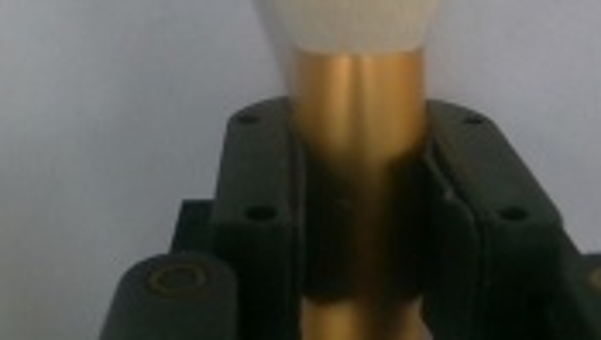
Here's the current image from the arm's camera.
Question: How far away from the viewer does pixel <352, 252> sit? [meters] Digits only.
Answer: 0.080

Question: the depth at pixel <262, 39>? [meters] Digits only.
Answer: 0.106

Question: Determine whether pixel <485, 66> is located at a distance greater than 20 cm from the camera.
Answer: No

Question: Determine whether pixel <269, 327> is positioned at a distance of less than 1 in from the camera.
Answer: No

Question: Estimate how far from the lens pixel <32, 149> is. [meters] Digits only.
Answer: 0.111

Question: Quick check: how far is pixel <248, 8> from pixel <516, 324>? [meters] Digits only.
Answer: 0.058

